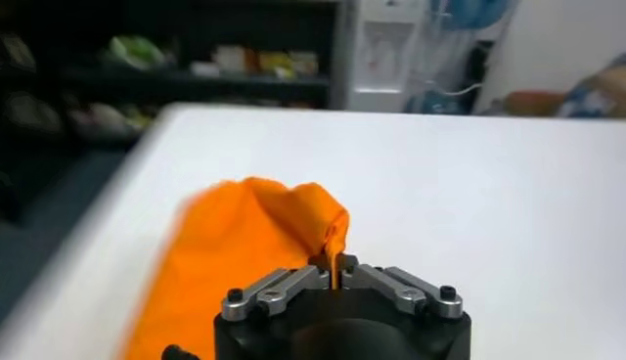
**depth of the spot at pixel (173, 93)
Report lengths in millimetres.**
Approximately 1820 millimetres.

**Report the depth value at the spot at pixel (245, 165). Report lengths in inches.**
Approximately 18.4 inches.

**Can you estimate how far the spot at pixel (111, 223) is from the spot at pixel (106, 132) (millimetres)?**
Approximately 1745 millimetres.

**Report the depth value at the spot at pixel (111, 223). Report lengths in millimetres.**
Approximately 363 millimetres.

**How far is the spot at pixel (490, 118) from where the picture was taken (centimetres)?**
Approximately 64.2 centimetres.

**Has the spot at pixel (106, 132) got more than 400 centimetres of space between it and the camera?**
No.

